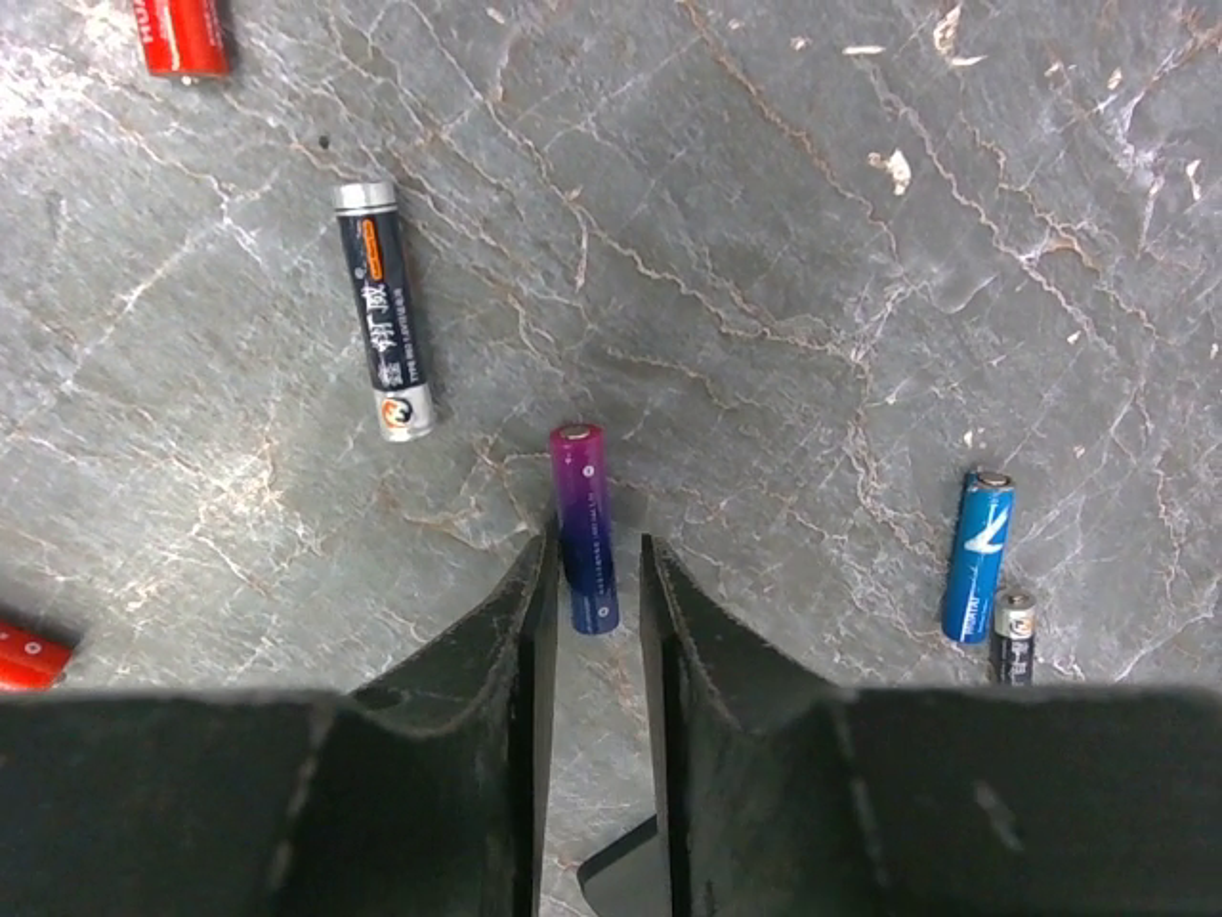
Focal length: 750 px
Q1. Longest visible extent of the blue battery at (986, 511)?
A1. 43 mm

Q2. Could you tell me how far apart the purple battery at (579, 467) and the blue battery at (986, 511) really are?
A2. 98 mm

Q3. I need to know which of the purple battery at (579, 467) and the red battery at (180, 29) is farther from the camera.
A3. the purple battery

